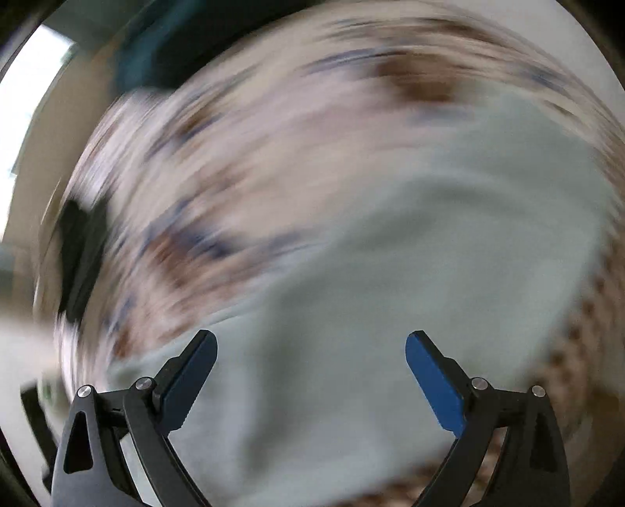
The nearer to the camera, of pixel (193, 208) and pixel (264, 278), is pixel (264, 278).
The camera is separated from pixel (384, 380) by 17.5 centimetres.
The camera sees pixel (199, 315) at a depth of 24.5 centimetres.
